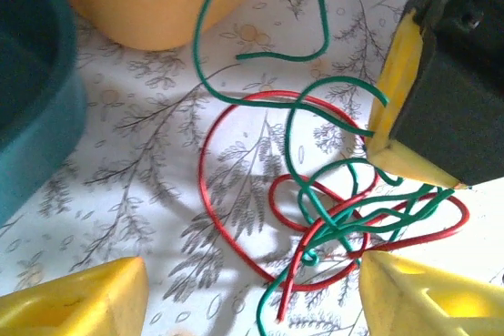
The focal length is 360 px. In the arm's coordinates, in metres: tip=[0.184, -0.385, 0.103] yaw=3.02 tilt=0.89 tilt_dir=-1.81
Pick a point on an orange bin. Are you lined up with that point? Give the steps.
Orange bin: at (163, 14)
Where the gripper would land if lowered vertically: (228, 286)
Offset right in the picture ≈ -0.037 m
Offset up in the picture ≈ 0.116 m
Picture right, in the arm's axes = (cos(yaw), sin(yaw)) = (cos(3.02), sin(3.02)) = (-0.993, 0.121)
Picture up, in the arm's axes = (-sin(yaw), cos(yaw)) = (-0.121, -0.993)
Move = offset right × picture right + offset up × picture up = -0.037 × (-0.993, 0.121) + 0.116 × (-0.121, -0.993) = (0.023, -0.120) m
Target = tip + move = (0.184, -0.385) + (0.023, -0.120) = (0.207, -0.505) m
Length of the move = √(0.023² + (-0.120)²) = 0.122 m
Lined up (within 0.02 m)? 0.122 ≥ 0.02, so no
